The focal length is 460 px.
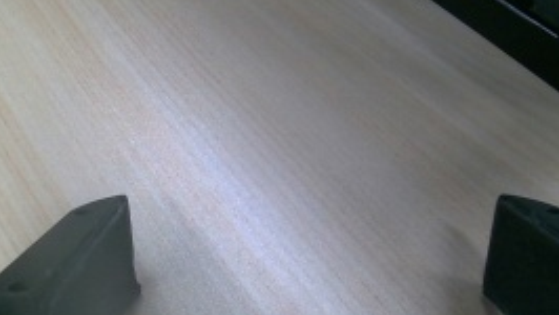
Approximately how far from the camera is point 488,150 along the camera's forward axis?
12.0cm

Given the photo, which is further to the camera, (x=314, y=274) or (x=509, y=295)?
(x=314, y=274)

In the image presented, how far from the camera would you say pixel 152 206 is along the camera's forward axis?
11.1cm

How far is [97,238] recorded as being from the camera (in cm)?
7.2

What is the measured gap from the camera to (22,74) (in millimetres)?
135

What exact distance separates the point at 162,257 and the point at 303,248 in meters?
0.03

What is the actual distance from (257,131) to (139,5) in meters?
0.06

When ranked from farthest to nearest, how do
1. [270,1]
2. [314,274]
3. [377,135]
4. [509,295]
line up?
1. [270,1]
2. [377,135]
3. [314,274]
4. [509,295]

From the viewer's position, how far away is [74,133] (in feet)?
0.41

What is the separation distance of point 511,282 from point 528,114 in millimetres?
62

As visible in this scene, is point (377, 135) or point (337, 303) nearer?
point (337, 303)

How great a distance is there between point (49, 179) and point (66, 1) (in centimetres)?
6.9

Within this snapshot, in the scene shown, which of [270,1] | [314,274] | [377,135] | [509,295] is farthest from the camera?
[270,1]

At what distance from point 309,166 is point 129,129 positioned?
0.164 ft

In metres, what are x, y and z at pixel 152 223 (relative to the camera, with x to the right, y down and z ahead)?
(-0.031, 0.016, 0.109)

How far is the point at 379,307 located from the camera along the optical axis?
9.8 cm

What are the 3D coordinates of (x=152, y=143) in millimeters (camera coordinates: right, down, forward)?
(-34, -4, 122)

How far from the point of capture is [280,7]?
15.0 cm

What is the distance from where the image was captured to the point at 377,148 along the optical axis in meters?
0.12

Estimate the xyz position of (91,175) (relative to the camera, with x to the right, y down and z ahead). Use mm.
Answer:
(-49, 5, 116)

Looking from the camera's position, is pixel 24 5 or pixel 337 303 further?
pixel 24 5

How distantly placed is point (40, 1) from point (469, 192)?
145 millimetres

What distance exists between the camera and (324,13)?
0.15 meters
